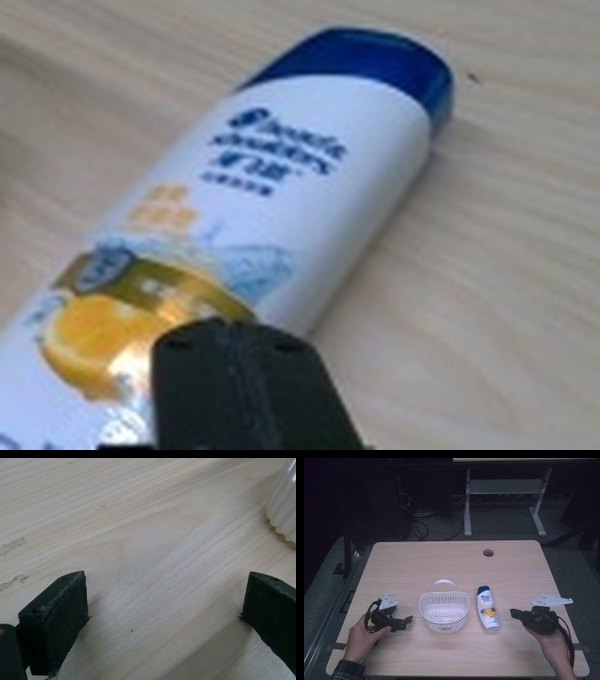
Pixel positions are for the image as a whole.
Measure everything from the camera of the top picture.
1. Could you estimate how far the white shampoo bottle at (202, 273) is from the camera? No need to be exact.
about 20 cm
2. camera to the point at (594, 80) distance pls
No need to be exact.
about 29 cm
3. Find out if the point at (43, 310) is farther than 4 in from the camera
yes
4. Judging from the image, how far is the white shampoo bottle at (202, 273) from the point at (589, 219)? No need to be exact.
about 11 cm
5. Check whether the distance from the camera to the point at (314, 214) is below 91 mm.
no
